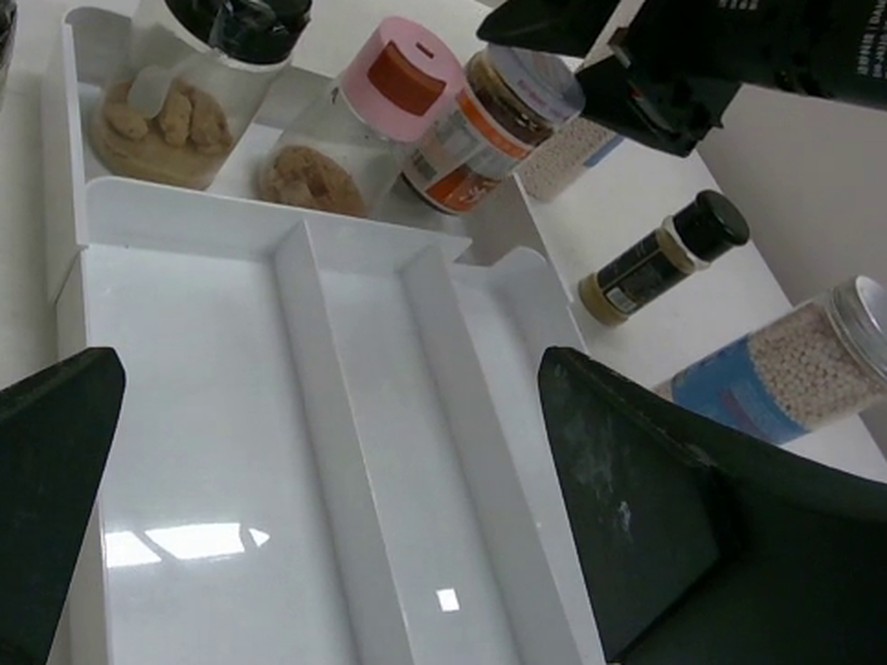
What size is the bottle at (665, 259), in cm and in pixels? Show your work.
Real size ≈ 11.0 cm
Edges: (591, 314), (736, 208)
Size in pixels = √((736 - 591)² + (314 - 208)²) = 180 px
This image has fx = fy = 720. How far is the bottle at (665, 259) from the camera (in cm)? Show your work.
Distance from the camera = focal length × real size / size in pixels = 720 × 11.0 / 180 = 44.0 cm
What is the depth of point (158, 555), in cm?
24.6
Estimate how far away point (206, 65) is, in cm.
27.5
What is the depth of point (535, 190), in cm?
52.3
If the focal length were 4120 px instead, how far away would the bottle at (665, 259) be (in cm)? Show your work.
Distance from the camera = focal length × real size / size in pixels = 4120 × 11.0 / 180 = 251.8 cm
